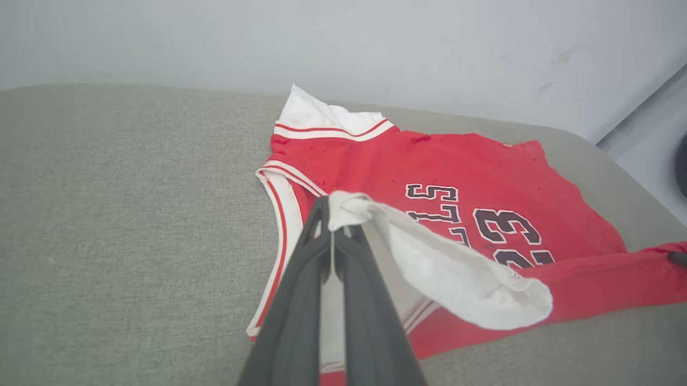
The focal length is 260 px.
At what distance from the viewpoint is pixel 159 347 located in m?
0.159

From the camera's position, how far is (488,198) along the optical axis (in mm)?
323

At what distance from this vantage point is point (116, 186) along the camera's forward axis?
0.736ft

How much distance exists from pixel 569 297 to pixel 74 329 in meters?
0.405

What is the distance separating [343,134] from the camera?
31.8 centimetres

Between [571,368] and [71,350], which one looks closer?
[71,350]

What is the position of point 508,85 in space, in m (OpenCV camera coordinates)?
(0.441, -0.269, 0.689)

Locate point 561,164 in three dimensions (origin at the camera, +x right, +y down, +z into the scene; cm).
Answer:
(38.6, -3.8, 45.3)

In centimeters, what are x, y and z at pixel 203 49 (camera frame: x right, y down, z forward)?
(-25.9, -25.3, 47.6)

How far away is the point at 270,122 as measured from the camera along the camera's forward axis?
0.338m

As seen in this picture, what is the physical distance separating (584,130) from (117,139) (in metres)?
1.296

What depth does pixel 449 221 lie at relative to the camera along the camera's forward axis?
0.920 feet

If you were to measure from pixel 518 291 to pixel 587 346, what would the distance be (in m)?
0.220

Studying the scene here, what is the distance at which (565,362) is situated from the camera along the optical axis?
22.0 cm

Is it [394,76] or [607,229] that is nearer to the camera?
[607,229]

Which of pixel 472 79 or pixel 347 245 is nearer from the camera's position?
pixel 347 245

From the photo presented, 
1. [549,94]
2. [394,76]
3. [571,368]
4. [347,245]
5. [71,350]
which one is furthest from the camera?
[549,94]

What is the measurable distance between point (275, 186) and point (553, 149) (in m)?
0.530

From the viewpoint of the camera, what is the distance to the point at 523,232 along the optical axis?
0.970 ft

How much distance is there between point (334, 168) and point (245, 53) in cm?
35.9

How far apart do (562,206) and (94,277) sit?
50.8cm

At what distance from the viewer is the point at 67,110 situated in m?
0.281

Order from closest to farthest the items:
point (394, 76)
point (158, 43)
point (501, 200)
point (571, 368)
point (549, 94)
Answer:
point (571, 368), point (501, 200), point (158, 43), point (394, 76), point (549, 94)
